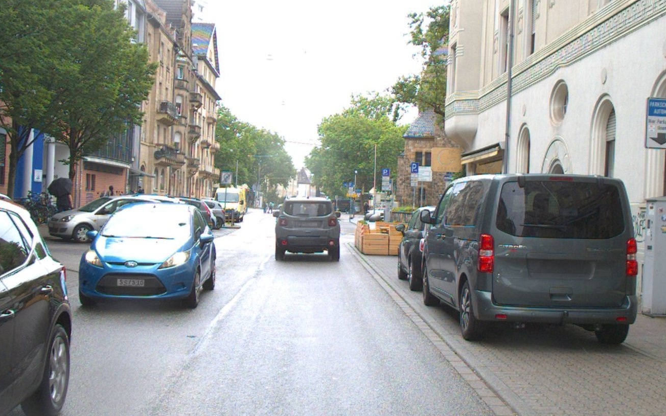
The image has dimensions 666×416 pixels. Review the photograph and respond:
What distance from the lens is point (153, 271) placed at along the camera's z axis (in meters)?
11.4

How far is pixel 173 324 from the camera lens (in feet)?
34.7

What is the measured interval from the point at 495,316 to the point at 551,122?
488 inches

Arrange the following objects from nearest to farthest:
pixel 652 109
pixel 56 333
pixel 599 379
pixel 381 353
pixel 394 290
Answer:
pixel 56 333
pixel 599 379
pixel 381 353
pixel 652 109
pixel 394 290

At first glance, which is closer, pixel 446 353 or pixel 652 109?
pixel 446 353

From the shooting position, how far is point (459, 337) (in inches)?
368

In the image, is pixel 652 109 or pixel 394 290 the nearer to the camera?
pixel 652 109

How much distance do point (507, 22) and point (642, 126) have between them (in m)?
12.6

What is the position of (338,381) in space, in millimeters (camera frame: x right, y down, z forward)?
(42, 1439, 7197)

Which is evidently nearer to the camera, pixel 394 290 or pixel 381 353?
pixel 381 353

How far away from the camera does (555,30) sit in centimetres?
2043

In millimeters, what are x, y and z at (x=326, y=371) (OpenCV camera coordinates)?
(-57, 1426, 7566)

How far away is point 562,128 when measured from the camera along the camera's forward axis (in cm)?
1951

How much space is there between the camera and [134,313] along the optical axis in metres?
11.2

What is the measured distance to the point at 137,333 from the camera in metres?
9.62

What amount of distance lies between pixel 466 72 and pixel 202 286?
63.5ft

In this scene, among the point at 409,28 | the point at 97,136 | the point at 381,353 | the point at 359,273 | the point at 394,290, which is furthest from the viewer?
the point at 409,28

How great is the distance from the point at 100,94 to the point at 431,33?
2402 cm

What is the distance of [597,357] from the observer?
28.1ft

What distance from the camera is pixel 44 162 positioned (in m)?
49.3

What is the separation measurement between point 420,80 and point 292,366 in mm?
39913

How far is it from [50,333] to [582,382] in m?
4.49

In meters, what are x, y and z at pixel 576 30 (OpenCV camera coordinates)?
(5.48, -3.79, 18.61)
